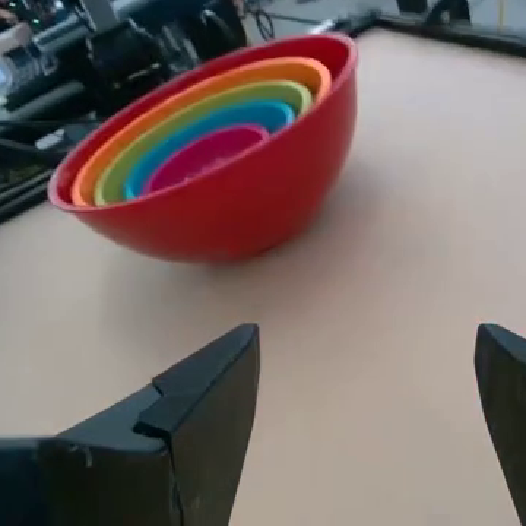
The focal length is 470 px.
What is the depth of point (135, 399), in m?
0.071
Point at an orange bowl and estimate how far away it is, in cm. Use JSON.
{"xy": [301, 70], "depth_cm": 41.2}
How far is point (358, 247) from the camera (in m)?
0.357
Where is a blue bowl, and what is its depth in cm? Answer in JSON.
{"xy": [269, 114], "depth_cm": 42.6}
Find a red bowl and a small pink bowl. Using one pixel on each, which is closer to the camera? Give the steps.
Red bowl: pixel (219, 218), depth ≈ 30.7 cm
Small pink bowl: pixel (219, 145), depth ≈ 44.1 cm
Comparison: 30.7 < 44.1
Answer: red bowl
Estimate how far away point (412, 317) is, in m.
0.286
